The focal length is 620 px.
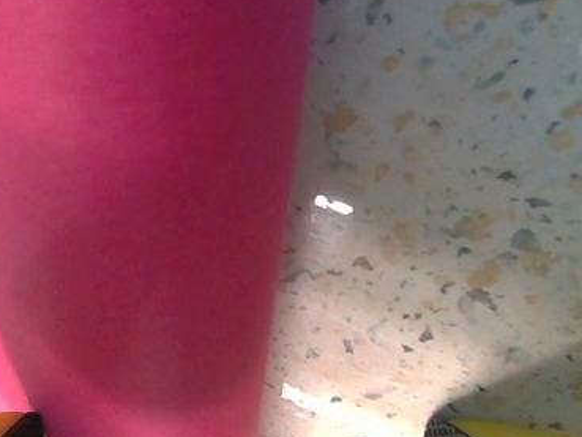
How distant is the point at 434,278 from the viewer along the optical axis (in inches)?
3.13

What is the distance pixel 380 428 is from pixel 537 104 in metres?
0.053

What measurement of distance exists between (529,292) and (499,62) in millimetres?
29

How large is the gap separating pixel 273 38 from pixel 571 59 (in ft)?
0.098

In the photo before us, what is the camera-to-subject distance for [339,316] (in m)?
0.086

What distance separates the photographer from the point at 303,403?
0.313ft

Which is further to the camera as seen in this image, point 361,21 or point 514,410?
point 514,410

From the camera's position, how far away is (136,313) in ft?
0.262

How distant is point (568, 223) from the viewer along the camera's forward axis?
0.238 feet

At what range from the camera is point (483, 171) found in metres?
0.071

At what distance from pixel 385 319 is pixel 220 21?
45 millimetres

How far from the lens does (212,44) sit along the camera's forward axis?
0.063 meters

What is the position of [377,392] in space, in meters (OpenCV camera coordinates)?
(0.012, 0.025, 0.091)

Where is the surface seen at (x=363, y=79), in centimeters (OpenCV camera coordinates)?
(0.8, -1.5, 6.8)

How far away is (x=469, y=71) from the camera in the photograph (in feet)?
0.217

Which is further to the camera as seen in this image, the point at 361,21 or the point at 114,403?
the point at 114,403

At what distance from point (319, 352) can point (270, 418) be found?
0.017 metres

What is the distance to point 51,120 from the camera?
68 mm

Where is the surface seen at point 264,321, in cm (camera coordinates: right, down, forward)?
(-0.4, 1.4, 8.7)
